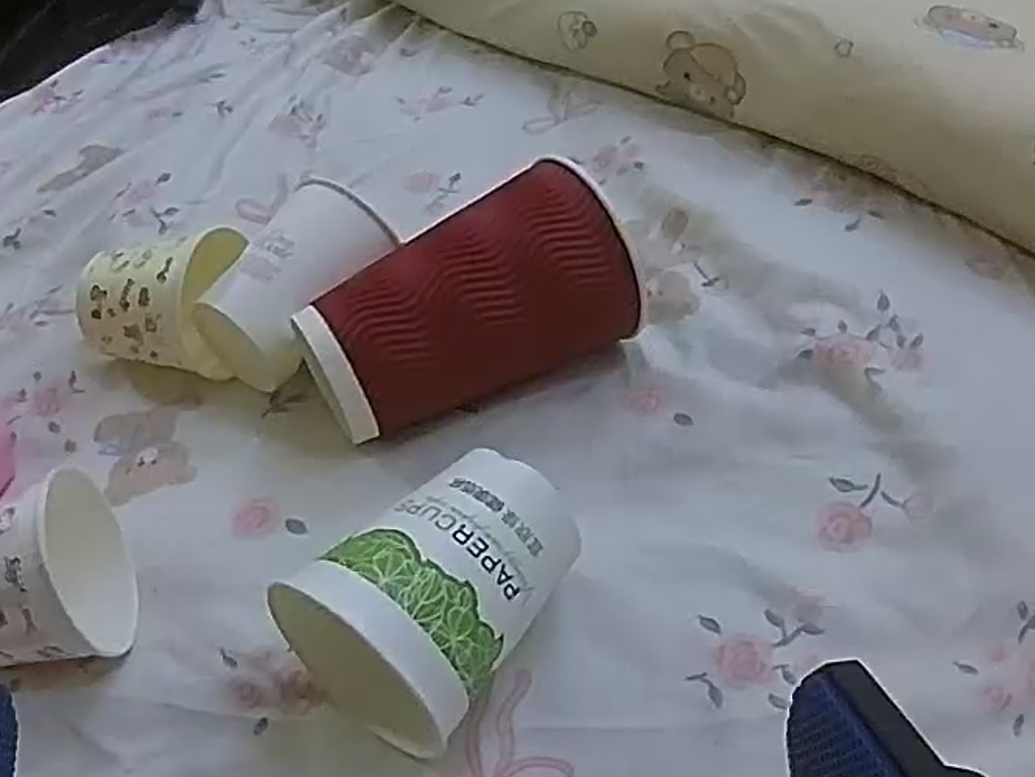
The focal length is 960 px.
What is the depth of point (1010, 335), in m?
0.34
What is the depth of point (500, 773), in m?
0.28
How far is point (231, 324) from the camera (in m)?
0.40
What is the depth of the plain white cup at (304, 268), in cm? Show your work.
True span ~ 9.2 cm
Edges: (224, 362), (362, 201)
Span in pixels = sqrt((362 - 224)**2 + (362 - 201)**2) = 212 px
Depth = focal length * true span / span in pixels = 960 * 9.2 / 212 = 41.7 cm
